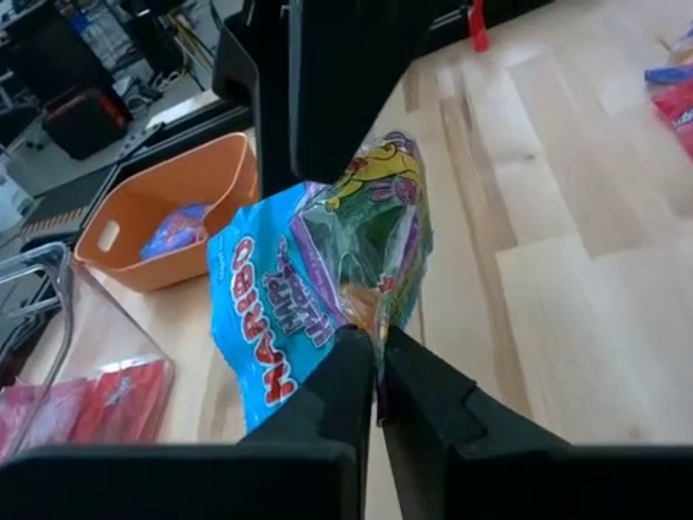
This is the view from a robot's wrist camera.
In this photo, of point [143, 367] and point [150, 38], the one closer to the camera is point [143, 367].
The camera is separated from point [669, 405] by 18.0 cm.
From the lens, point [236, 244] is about 13.2 cm away.
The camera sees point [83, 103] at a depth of 354.1 cm.
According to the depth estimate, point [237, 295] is 12.9 cm from the camera.
